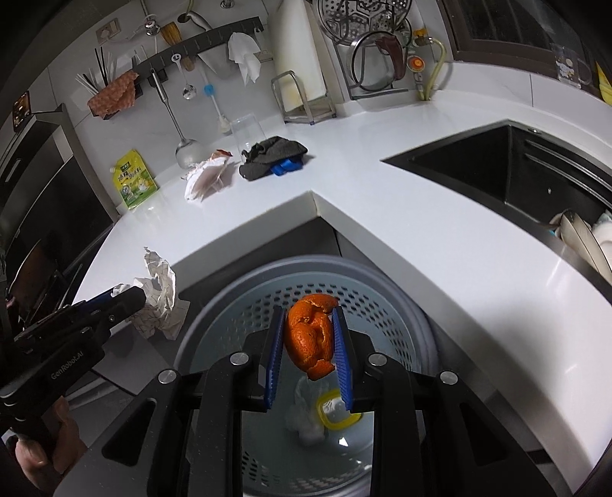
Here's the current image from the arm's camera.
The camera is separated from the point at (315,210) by 27.3 cm.
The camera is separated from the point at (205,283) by 27.2 cm.
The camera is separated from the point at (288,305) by 31.9 cm.
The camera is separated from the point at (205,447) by 3.9 cm.
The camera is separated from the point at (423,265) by 13.6 cm.
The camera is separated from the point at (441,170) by 27.3 cm.
